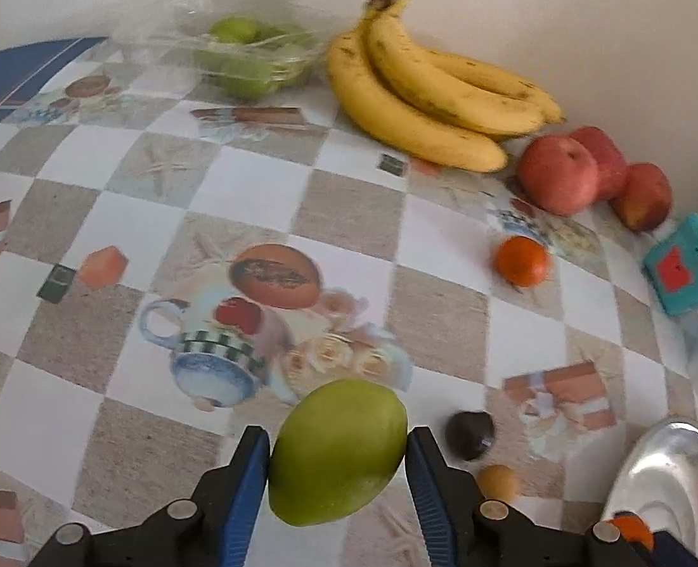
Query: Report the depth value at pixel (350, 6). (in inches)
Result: 13.0in.
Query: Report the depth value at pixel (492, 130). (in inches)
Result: 11.1in.
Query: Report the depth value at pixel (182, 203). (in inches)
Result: 9.1in.
